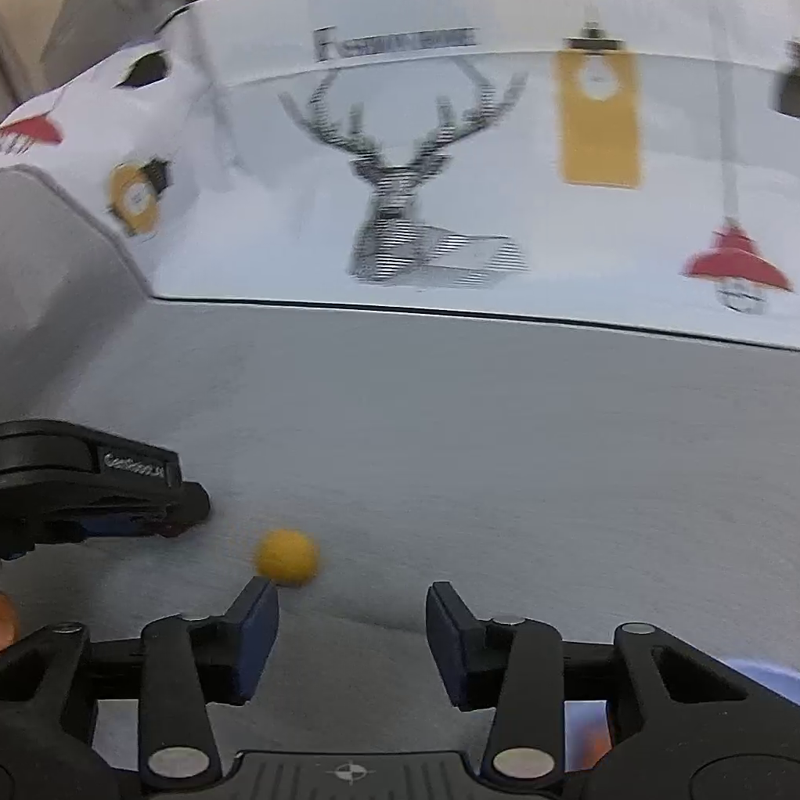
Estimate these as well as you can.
The deer is the goal: which vertical direction on screen gets the yellow fruit located at (286, 558) there?

up

Is a finger opening of 1 cm too small for the yellow fruit located at (286, 558)? Reply YES or NO.

YES

Which way does the deer need to move relative to the camera to reach the yellow fruit located at (286, 558), farther or closer?

closer

